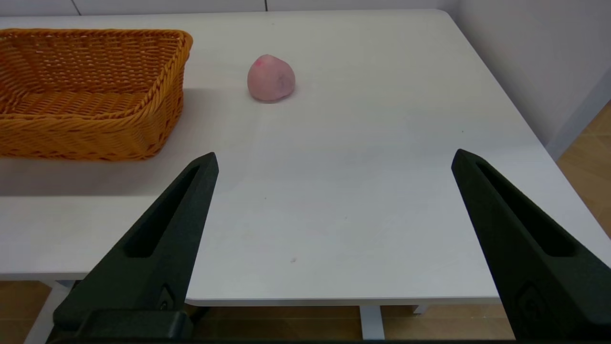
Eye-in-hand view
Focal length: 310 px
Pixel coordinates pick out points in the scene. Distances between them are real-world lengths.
The distance separating the point at [291, 23] and the point at [488, 21] is roughly 34.1 cm.
The estimated depth of the point at [390, 26] from the camera is 57.2 cm.
The distance between the camera and the point at [488, 21] comes out to 50.8 cm.
The z-distance from the camera to the point at [379, 176] is 33.1 cm.
Of the point at [17, 265] and the point at [88, 292], the one with the larger depth is the point at [17, 265].
A straight line from the point at [379, 176] to the point at [71, 18] would be 70.3 cm long.
